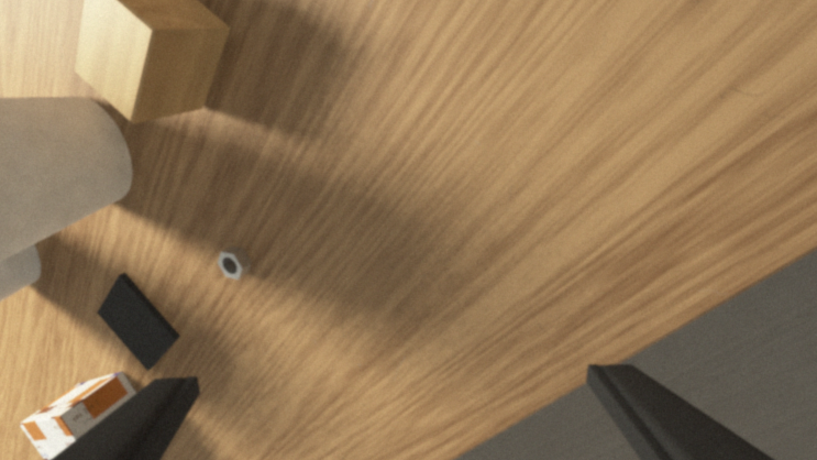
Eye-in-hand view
What is the depth gap between the gripper fingertips and the cup at <6, 178>, along the approach direction only, in cm? No need to be exact. Spell it out.

Seven centimetres.

What is the depth gap between the gripper fingertips and the block at <147, 45>, along the approach direction only, in cm? No need to be exact. Spell it out.

Six centimetres.

What is the depth gap between the gripper fingertips and the nut, along the approach direction only, in cm? No need to be exact. Spell it out.

Ten centimetres.

What is the depth gap between the gripper fingertips and the tile at <136, 321>, along the approach direction only, in cm? No need to be exact. Spell it out.

Fifteen centimetres.

What is the depth gap between the gripper fingertips and the box at <76, 413>, along the approach direction only, in cm? No need to be exact. Spell it out.

Fourteen centimetres.

